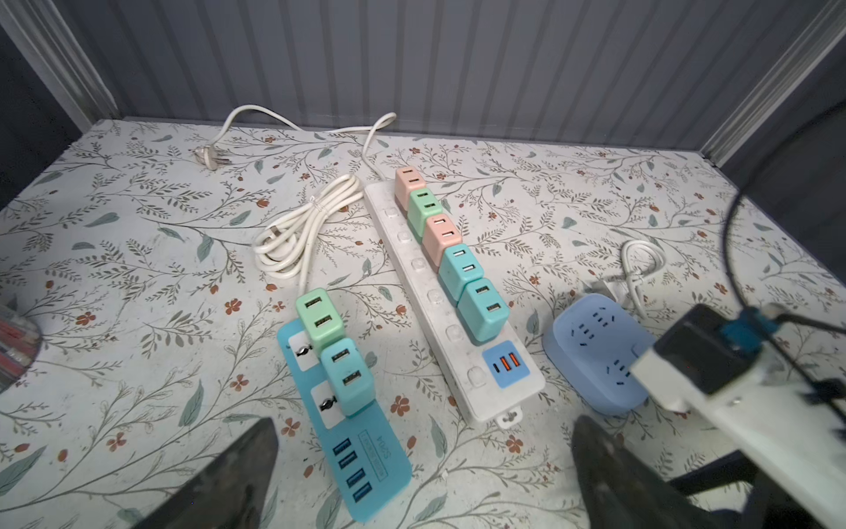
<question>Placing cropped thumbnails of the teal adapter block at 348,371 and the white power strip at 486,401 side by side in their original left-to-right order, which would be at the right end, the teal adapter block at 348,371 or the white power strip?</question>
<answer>the white power strip</answer>
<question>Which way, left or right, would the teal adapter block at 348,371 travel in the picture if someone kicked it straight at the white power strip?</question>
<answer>right</answer>
